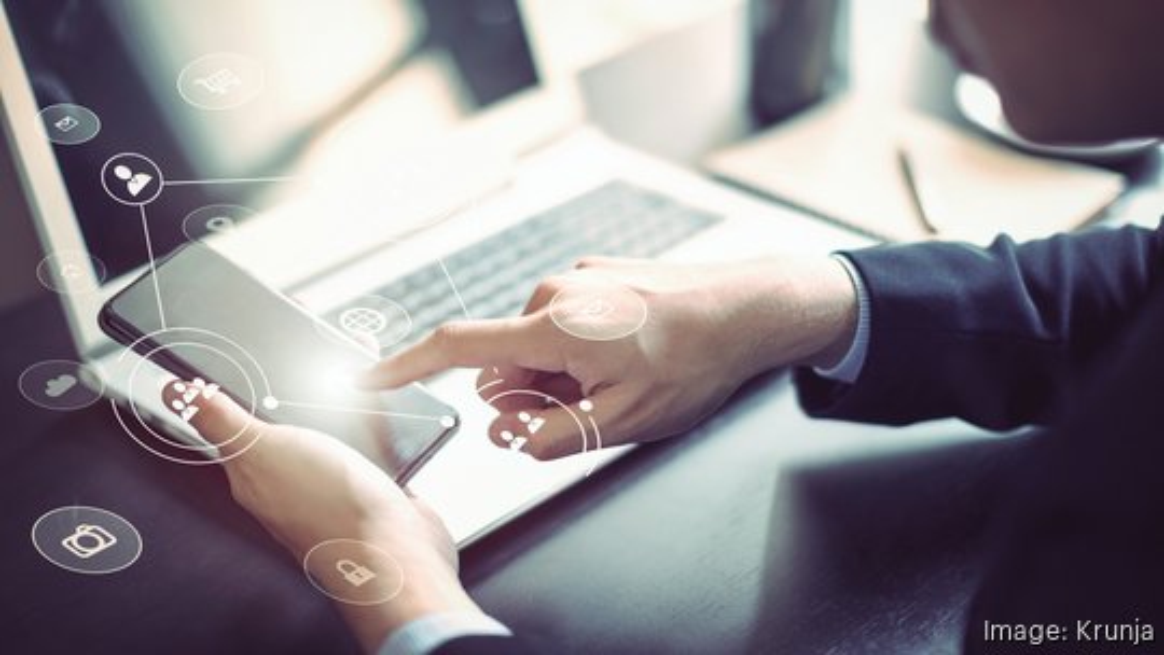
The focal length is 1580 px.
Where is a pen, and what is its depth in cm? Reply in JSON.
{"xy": [915, 190], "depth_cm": 93.3}
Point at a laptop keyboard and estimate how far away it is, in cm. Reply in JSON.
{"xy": [542, 255], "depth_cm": 83.7}
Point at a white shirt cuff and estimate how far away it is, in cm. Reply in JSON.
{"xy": [858, 337], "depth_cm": 78.0}
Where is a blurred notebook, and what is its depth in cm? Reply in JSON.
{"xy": [943, 175], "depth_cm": 94.9}
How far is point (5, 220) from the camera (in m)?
0.751
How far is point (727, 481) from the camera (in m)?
0.773
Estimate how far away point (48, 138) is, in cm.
71.5
